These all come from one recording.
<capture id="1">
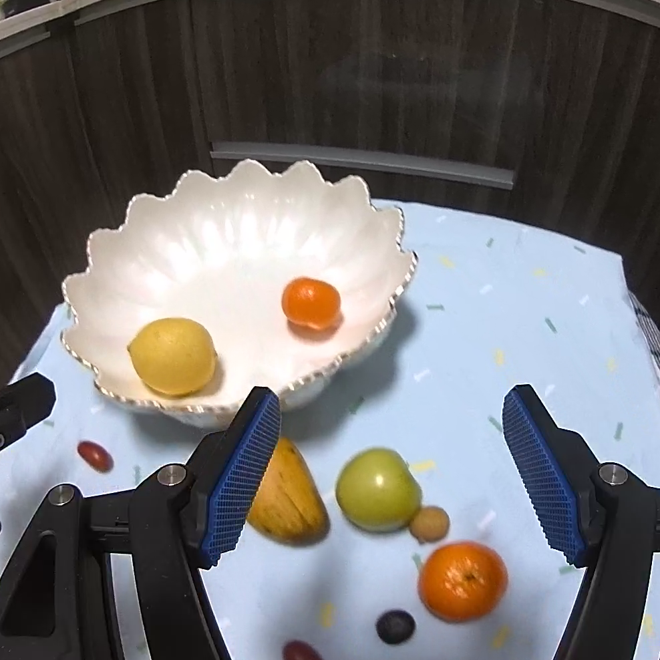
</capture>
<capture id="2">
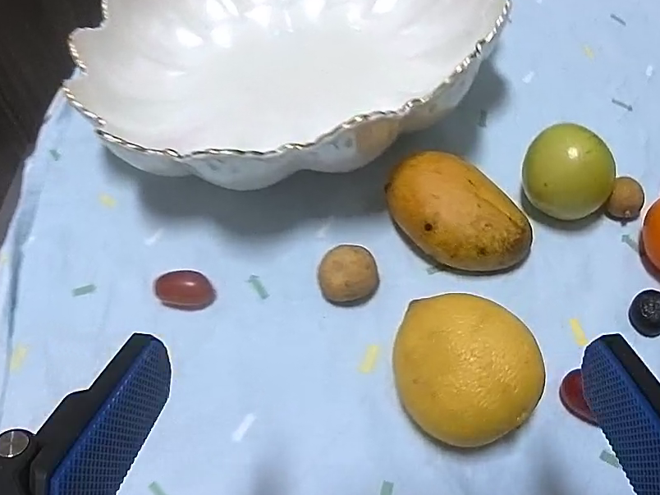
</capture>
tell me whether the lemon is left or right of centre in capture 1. Left
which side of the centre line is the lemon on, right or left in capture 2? Right
